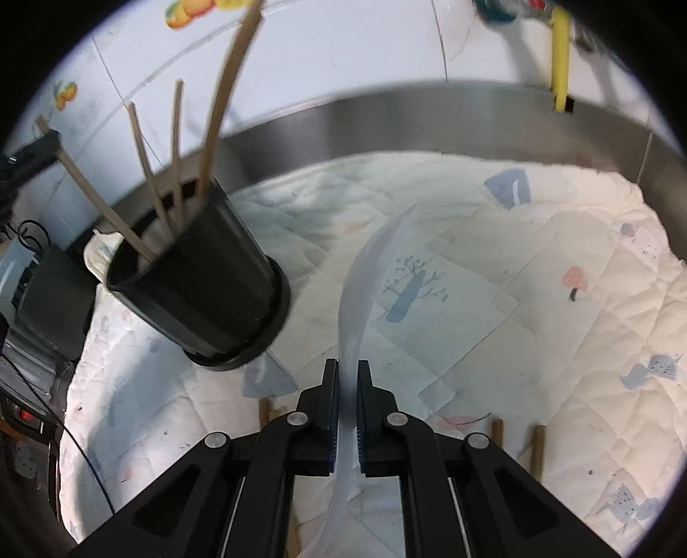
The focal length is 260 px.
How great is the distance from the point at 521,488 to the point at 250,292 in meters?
0.17

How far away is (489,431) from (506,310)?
8.1cm

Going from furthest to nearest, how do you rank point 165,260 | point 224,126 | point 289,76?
point 224,126, point 289,76, point 165,260

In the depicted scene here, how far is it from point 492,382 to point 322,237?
18.6cm

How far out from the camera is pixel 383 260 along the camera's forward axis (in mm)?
197

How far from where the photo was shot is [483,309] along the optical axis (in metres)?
0.16

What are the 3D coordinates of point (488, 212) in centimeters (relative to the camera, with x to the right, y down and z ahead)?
(12.7, -7.4, 19.8)

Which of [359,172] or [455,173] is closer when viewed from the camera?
[455,173]

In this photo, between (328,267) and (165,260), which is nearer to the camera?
(165,260)

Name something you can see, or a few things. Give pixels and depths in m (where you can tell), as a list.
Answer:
- quilted cloth (536, 266): 0.162 m
- white plastic rice paddle (365, 283)
- black holder (201, 295): 0.137 m

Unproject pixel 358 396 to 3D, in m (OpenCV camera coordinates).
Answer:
(0.005, 0.037, 0.092)

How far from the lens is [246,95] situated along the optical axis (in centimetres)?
18.7

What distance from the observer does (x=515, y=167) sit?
0.18 m

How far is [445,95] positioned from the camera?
16.3cm

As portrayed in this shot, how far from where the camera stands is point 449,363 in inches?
5.85

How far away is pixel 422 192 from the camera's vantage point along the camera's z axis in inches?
8.32

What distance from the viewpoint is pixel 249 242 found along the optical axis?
0.17 meters

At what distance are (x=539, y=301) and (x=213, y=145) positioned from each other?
0.24 metres
